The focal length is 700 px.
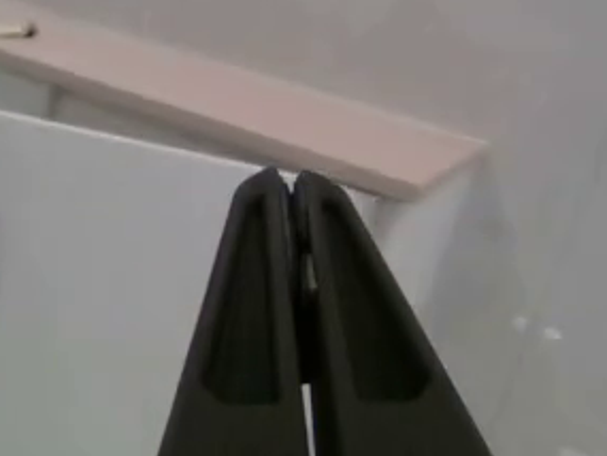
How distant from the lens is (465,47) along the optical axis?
3.924 ft

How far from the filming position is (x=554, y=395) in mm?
1271

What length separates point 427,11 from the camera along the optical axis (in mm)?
1207

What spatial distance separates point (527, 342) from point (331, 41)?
2.117 ft

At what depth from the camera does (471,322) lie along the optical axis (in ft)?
4.26

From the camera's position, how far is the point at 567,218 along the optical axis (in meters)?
1.20

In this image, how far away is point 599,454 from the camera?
1263mm

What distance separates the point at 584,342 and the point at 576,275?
0.384ft

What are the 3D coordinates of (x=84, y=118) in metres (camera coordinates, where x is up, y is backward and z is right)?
(0.126, -0.778, -0.256)

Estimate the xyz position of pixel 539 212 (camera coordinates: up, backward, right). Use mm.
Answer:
(26, -1210, 394)

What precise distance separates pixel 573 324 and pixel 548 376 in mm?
106

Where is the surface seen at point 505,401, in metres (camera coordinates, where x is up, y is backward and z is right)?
(-0.319, -1.308, 0.364)

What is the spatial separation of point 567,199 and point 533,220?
0.07 m

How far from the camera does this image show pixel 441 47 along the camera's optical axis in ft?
3.97

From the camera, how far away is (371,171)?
2.207ft

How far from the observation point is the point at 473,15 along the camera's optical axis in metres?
1.18
